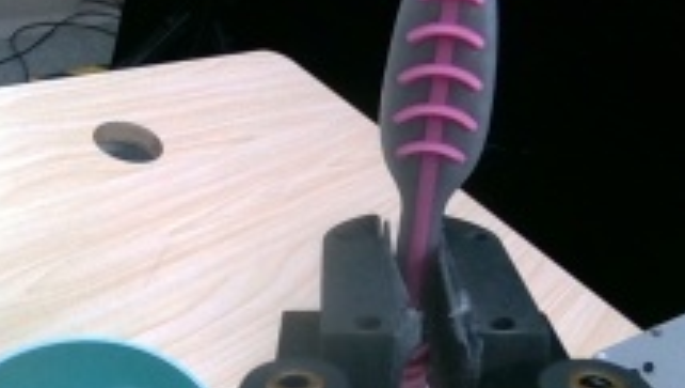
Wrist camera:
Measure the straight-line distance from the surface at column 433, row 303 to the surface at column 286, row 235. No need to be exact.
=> 40 centimetres
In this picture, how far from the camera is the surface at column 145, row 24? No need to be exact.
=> 150 centimetres
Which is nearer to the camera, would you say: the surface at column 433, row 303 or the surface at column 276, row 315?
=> The surface at column 433, row 303
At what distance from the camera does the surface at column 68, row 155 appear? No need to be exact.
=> 47 centimetres
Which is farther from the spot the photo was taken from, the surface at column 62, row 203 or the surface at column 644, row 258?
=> The surface at column 644, row 258
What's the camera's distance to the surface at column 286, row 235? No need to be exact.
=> 49 centimetres
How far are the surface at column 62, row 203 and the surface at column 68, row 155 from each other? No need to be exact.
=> 5 centimetres
